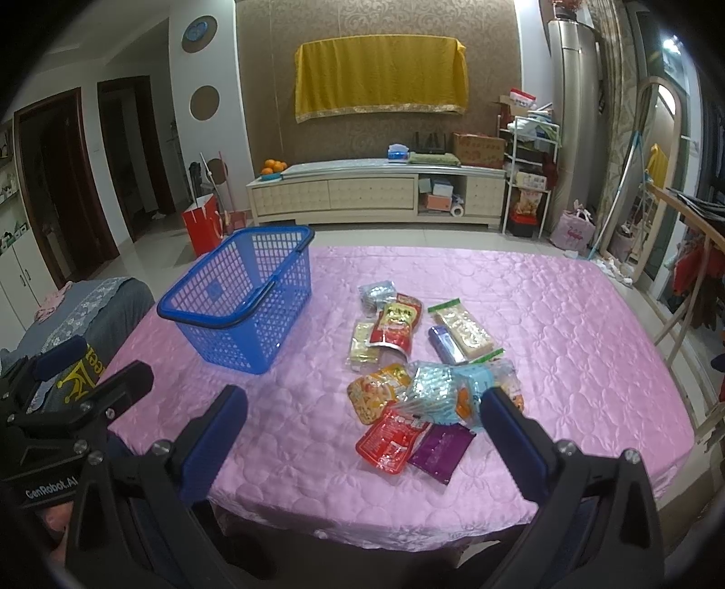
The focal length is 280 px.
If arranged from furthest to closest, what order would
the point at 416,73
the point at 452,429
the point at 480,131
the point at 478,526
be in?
the point at 480,131
the point at 416,73
the point at 452,429
the point at 478,526

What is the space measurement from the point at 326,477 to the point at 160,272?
2.02 meters

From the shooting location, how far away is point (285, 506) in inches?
9.34

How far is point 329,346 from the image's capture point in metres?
0.43

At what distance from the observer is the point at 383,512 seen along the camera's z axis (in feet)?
0.76

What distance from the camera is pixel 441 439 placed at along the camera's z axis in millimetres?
286

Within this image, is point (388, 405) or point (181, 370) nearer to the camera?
point (388, 405)

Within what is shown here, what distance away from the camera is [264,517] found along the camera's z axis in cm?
24.6

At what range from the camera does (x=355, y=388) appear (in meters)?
0.35

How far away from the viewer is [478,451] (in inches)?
10.98

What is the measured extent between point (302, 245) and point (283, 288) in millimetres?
78

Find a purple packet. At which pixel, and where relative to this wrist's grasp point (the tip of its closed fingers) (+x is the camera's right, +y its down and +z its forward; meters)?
(442,451), offset (0.087, 0.125, 0.145)

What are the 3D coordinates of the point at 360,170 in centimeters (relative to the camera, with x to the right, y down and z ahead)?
(-1.8, -84.3, 155.2)

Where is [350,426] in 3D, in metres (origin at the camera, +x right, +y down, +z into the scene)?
(-0.017, 0.145, 0.318)

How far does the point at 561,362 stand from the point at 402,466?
0.999 ft

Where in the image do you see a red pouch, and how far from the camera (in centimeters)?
(391, 435), 29.4 centimeters

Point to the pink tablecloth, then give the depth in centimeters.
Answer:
(566, 340), 39.0 centimeters

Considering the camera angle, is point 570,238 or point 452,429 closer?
point 452,429

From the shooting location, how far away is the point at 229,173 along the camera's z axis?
189.8 cm

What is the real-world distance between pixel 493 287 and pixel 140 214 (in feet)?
14.56

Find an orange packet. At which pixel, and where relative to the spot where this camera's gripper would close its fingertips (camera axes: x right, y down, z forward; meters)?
[375, 389], offset (0.014, 0.068, 0.217)

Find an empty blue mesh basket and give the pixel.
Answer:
[244, 298]

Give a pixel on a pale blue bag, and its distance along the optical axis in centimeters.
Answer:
(471,389), 29.0 centimeters
